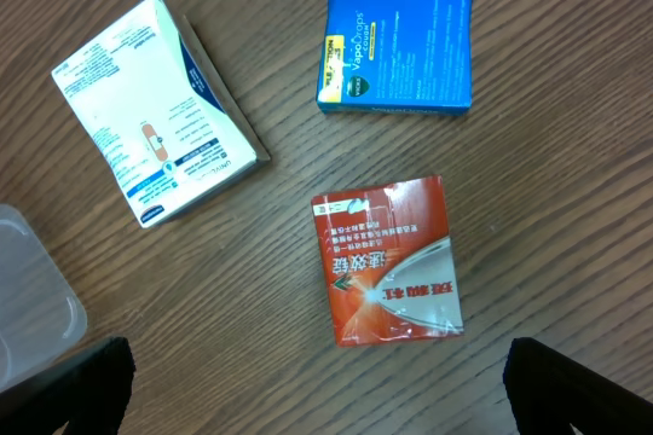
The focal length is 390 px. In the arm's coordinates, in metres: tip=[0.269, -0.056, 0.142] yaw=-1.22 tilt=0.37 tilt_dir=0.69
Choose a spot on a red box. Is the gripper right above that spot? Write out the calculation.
Red box: pixel (382, 224)
Going straight down, the gripper lands at: (342, 262)
Gap right in the image ≈ 0.021 m
Gap up in the image ≈ 0.021 m
Image right, in the arm's axes = (cos(yaw), sin(yaw)) = (cos(-1.22), sin(-1.22)) = (0.344, -0.939)
Image up, in the arm's axes = (-sin(yaw), cos(yaw)) = (0.939, 0.344)
Move = gap right × image right + gap up × image up = 0.021 × (0.344, -0.939) + 0.021 × (0.939, 0.344) = (0.027, -0.012) m
Goal = tip + move = (0.269, -0.056) + (0.027, -0.012) = (0.296, -0.068) m
Length of the move = √(0.027² + (-0.012)²) = 0.030 m
Lined up (within 0.02 m)? 0.030 ≥ 0.02, so no
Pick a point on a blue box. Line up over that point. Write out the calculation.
Blue box: pixel (396, 53)
Going straight down, the gripper lands at: (342, 262)
Gap right in the image ≈ 0.026 m
Gap up in the image ≈ 0.111 m
Image right, in the arm's axes = (cos(yaw), sin(yaw)) = (cos(-1.22), sin(-1.22)) = (0.344, -0.939)
Image up, in the arm's axes = (-sin(yaw), cos(yaw)) = (0.939, 0.344)
Move = gap right × image right + gap up × image up = 0.026 × (0.344, -0.939) + 0.111 × (0.939, 0.344) = (0.113, 0.014) m
Goal = tip + move = (0.269, -0.056) + (0.113, 0.014) = (0.382, -0.042) m
Length of the move = √(0.113² + 0.014²) = 0.114 m
Lined up before moving (within 0.02 m)? 0.114 ≥ 0.02, so no
